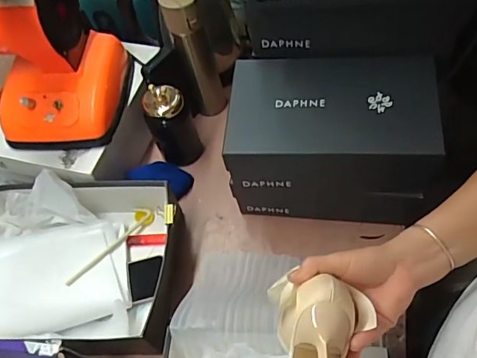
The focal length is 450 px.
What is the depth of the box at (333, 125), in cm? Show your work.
Opposite edges: (225, 129), (443, 129)
Real size ≈ 32.8 cm
Apparent size = 443 − 225 = 218 px
Depth = focal length × real size ÷ apparent size = 450 × 32.8 ÷ 218 = 67.7 cm
